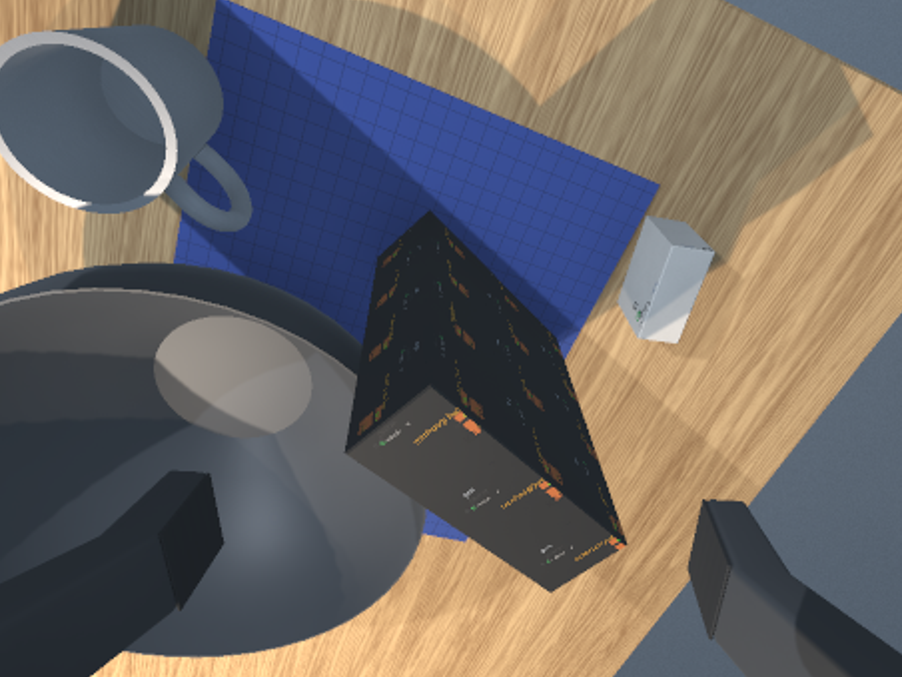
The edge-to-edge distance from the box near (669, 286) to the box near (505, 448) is 0.05 metres.
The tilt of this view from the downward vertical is 31 deg.
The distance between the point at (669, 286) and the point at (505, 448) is 0.17 metres.
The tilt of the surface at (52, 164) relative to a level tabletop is 87 deg.
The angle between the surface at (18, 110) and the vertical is 3 deg.
